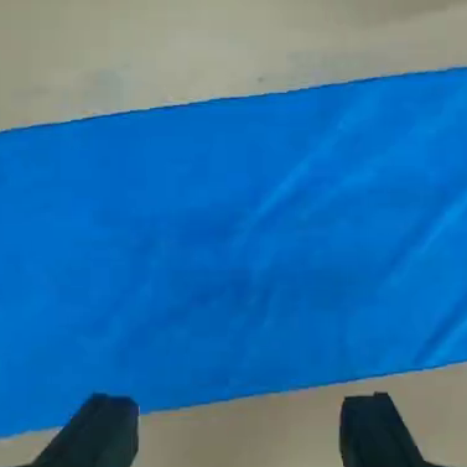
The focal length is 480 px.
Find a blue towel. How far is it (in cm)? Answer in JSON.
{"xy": [223, 248], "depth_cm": 53.1}
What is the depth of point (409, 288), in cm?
55.9
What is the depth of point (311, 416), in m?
0.594
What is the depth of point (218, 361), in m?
0.565
